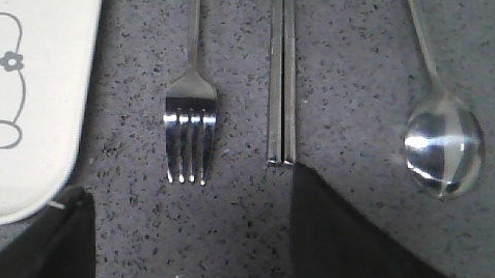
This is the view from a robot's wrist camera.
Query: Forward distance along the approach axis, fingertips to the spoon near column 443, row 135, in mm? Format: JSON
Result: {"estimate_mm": 120}
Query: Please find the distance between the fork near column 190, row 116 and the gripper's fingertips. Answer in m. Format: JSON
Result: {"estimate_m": 0.120}
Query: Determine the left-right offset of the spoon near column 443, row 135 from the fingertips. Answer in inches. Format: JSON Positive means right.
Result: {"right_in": 4.6}
